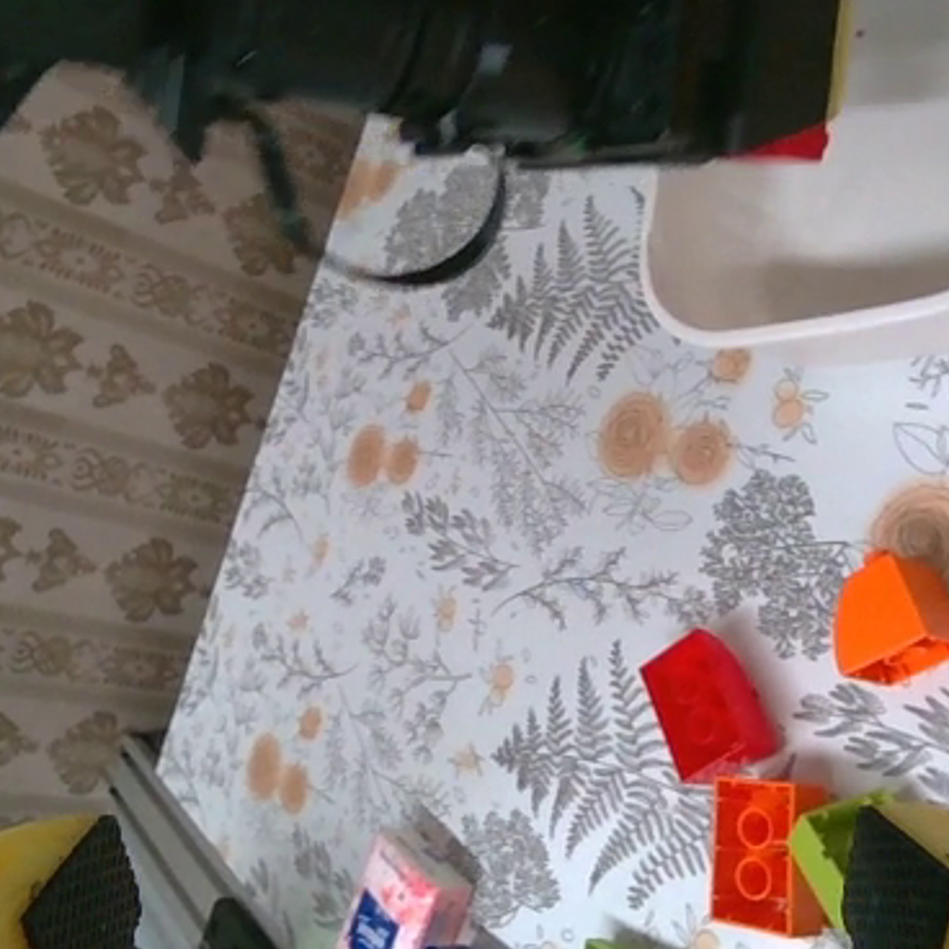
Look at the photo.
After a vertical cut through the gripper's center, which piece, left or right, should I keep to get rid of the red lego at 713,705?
left
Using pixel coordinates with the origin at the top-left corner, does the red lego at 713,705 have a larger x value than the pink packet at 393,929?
yes
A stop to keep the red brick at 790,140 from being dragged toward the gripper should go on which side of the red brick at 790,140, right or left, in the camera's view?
left
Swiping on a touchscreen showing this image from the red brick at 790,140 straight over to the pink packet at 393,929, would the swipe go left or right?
left
